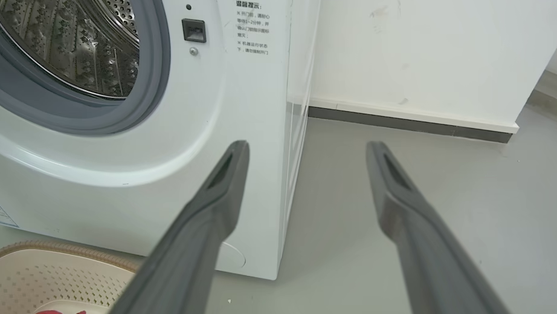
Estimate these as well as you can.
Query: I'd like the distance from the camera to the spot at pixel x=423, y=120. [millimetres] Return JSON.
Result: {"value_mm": 913}
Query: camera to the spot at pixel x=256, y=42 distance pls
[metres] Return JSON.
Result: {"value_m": 0.268}
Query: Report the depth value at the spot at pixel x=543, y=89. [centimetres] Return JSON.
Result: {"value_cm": 106.1}
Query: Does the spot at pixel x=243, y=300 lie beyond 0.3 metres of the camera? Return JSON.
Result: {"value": true}
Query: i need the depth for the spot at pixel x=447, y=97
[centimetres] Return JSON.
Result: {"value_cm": 85.6}
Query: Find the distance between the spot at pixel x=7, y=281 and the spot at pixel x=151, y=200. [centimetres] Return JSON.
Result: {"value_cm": 26.8}
